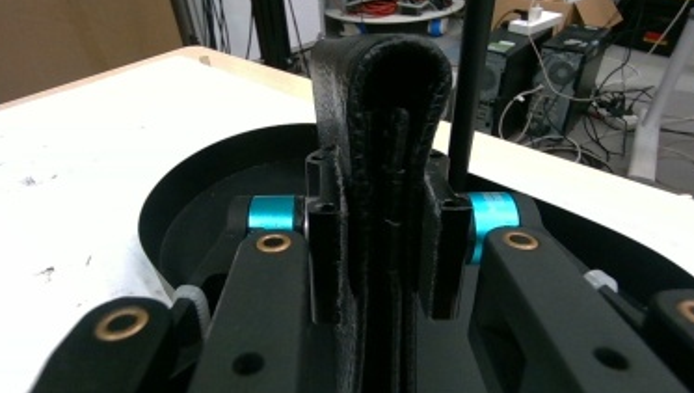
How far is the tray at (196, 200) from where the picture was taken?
about 26.4cm
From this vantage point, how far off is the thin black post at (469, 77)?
about 18.2cm
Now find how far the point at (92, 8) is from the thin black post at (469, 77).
about 170.3cm
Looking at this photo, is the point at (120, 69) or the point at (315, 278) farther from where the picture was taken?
the point at (120, 69)
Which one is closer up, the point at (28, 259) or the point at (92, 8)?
the point at (28, 259)
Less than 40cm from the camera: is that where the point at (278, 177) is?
yes
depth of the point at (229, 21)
about 123.0cm
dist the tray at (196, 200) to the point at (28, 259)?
about 10.1cm
